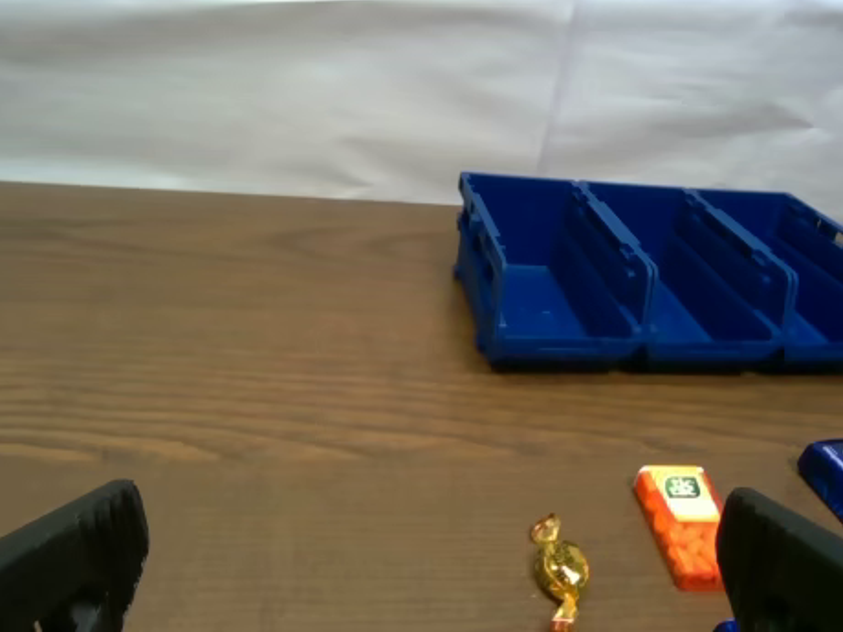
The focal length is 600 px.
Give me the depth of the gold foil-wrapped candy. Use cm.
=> 27.0 cm
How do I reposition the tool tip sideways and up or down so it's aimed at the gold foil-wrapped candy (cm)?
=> 5.7 cm right, 15.1 cm down
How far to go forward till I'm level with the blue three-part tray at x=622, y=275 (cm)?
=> 29.6 cm
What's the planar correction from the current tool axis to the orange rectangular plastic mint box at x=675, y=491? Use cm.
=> 12.3 cm right, 15.2 cm down
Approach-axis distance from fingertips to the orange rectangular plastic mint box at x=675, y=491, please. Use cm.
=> 17.0 cm
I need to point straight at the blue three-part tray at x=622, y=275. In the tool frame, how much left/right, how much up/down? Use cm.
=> 11.4 cm right, 8.4 cm down
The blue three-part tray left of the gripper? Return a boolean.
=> false
